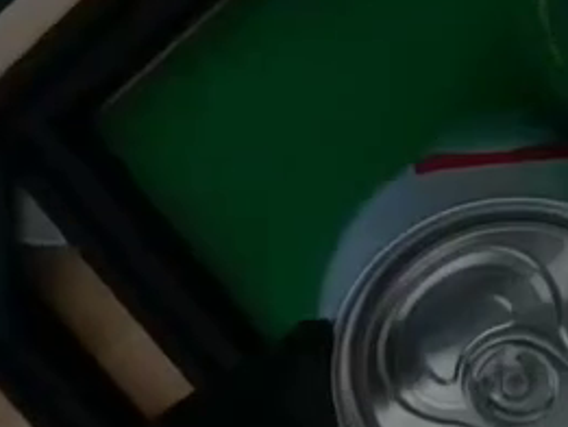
viewer distance to the silver can at (519, 373) ... 4 inches
viewer distance to the spot at (453, 223) ... 4 inches
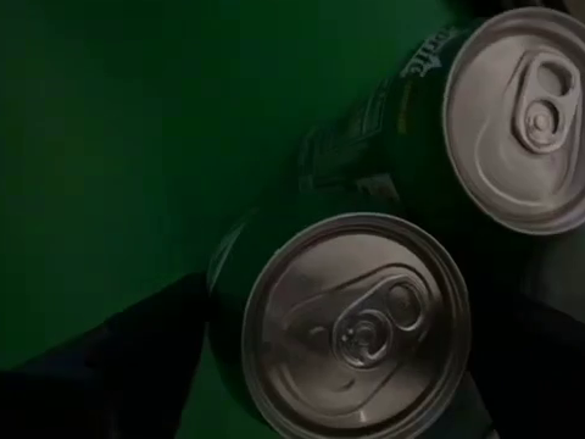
viewer distance to the spot at (374, 170) ... 4 inches
viewer distance to the spot at (414, 209) ... 4 inches
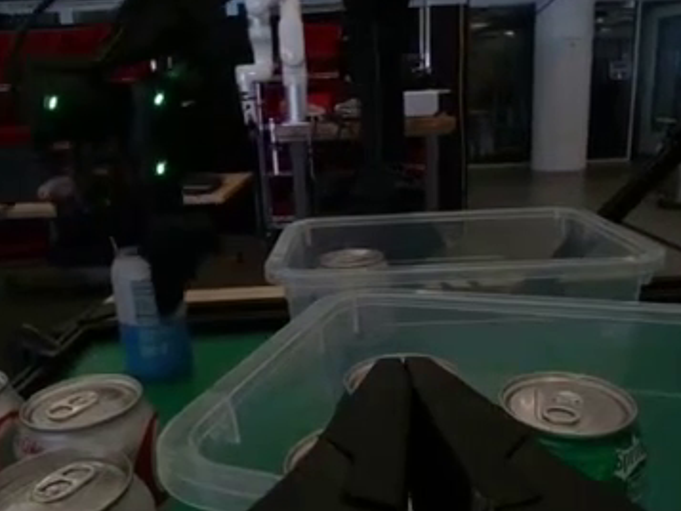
viewer distance to the spot at (92, 485) ... 9 inches
viewer distance to the blue soda can at (149, 321) ... 23 inches
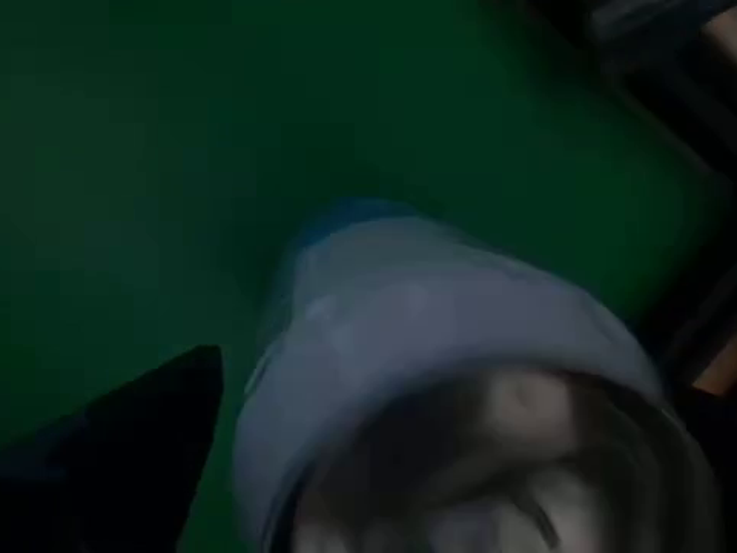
viewer distance to the spot at (446, 237) ... 7 inches
viewer distance to the spot at (120, 294) ... 6 inches
